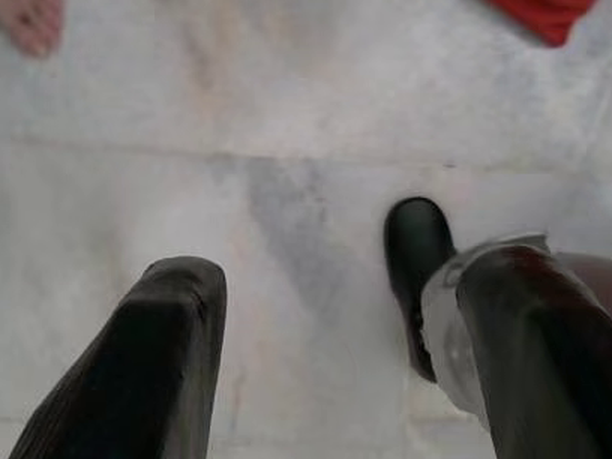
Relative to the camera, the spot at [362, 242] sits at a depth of 0.645 meters.
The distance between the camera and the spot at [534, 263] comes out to 0.094 meters.
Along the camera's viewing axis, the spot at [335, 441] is 0.662 meters out.
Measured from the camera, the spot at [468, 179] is 0.632 meters away.
